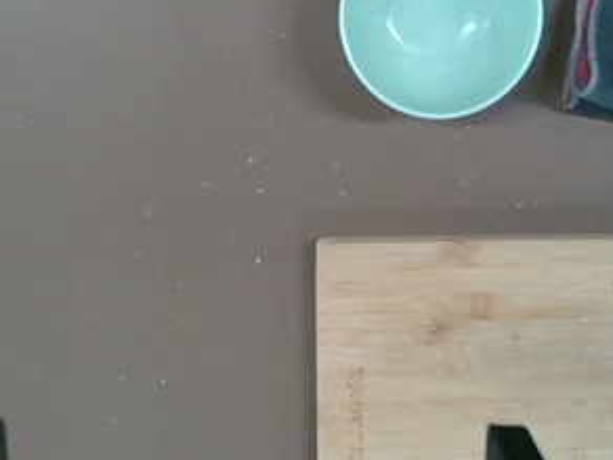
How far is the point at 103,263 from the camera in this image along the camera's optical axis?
1.823ft

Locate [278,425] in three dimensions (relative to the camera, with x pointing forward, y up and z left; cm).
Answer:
(58.4, -13.5, 2.0)

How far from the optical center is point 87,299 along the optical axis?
1.843 ft

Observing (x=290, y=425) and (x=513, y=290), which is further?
(x=290, y=425)

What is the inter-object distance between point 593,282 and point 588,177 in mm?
70

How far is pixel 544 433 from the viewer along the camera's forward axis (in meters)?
0.572

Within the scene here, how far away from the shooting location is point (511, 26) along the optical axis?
484 mm

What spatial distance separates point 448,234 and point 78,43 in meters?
0.275

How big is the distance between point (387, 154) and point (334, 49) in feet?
0.254

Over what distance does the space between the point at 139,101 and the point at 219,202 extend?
0.279 feet

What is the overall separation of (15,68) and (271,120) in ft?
0.562

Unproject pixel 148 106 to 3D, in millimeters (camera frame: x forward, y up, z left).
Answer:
(529, 82, 104)

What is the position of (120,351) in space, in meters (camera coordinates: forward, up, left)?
(0.571, -0.083, 0.128)

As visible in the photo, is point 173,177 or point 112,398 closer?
point 173,177

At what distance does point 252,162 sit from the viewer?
53.9 cm

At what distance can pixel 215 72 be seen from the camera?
1.720 ft

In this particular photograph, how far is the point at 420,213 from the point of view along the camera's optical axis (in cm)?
54.7

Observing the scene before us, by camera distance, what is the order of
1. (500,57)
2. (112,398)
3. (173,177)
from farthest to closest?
(112,398) > (173,177) > (500,57)

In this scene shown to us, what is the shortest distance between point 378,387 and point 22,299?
25.0cm

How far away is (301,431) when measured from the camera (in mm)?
585

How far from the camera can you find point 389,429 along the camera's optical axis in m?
0.570

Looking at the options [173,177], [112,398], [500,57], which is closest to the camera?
[500,57]
